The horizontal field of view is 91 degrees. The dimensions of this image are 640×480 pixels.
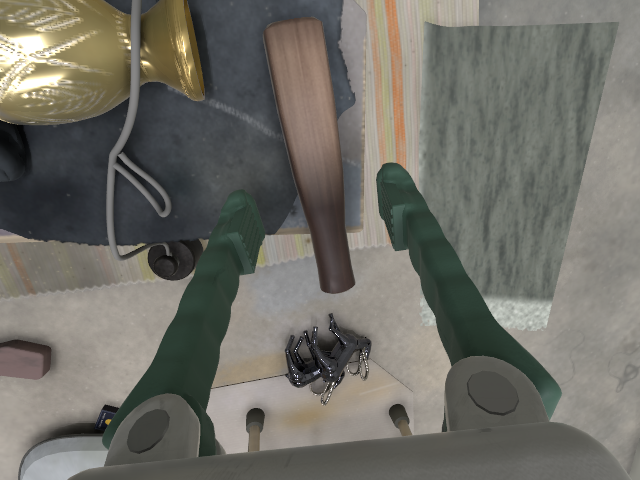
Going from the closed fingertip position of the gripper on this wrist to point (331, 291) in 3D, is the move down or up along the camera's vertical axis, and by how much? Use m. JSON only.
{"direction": "down", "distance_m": 0.064}

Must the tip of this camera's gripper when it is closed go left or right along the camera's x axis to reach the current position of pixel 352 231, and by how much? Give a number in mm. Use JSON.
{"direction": "right", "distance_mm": 31}

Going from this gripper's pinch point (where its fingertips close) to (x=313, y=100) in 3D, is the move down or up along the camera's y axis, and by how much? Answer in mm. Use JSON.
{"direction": "up", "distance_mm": 77}

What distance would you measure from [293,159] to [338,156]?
3.4 cm

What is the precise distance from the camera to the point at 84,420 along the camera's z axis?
2.137 feet

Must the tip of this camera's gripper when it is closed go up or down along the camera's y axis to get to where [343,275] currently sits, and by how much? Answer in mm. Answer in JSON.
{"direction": "down", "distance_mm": 50}

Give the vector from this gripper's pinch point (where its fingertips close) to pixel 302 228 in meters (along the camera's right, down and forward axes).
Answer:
(-0.014, 0.009, 0.103)

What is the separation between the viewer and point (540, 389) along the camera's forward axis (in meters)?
0.067

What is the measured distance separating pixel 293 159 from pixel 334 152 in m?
0.031

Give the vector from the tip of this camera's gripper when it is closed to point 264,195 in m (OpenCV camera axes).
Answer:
(-0.046, -0.018, 0.088)

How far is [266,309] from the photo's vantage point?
63.5 centimetres

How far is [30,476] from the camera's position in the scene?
2.002ft

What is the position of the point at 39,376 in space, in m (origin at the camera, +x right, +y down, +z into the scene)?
(-0.523, 0.255, 0.584)

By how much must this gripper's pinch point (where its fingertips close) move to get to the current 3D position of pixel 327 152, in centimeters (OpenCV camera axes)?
(0.7, -4.5, 5.4)

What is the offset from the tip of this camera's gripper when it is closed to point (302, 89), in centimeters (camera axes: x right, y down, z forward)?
(-1.1, -8.4, 3.9)

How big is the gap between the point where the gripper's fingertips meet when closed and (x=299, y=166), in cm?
6.6

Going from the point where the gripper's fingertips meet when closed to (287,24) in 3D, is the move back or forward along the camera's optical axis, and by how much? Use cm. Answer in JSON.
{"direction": "forward", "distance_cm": 2.7}

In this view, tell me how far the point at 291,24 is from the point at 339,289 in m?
0.196

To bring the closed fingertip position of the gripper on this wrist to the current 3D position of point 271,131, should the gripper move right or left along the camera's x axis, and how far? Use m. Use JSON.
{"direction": "left", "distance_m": 0.038}

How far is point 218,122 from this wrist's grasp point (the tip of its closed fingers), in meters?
0.127
